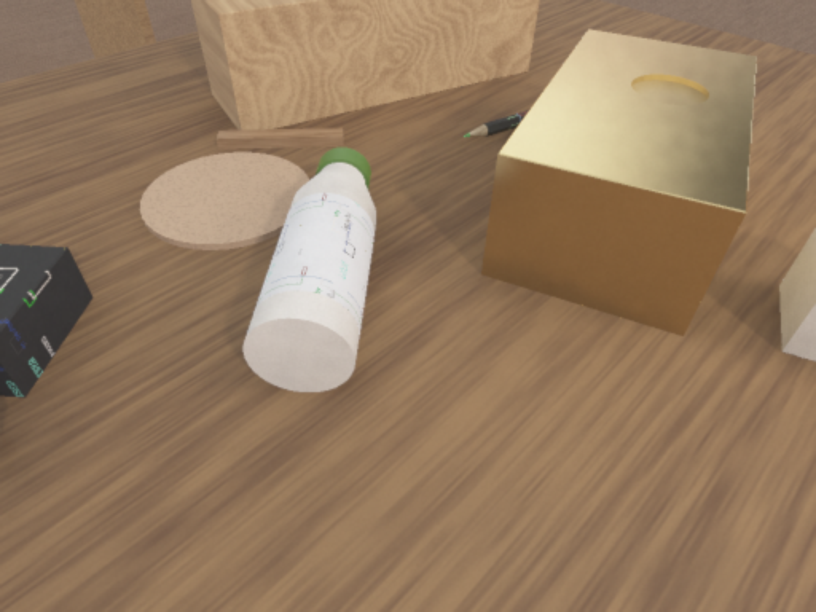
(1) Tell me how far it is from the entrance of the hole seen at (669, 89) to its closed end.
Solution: approx. 0.3 centimetres
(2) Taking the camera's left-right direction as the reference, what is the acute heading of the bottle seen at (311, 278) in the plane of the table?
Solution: approx. 87°
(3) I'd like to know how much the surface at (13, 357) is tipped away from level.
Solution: approx. 90°
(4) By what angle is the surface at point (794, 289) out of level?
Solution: approx. 90°
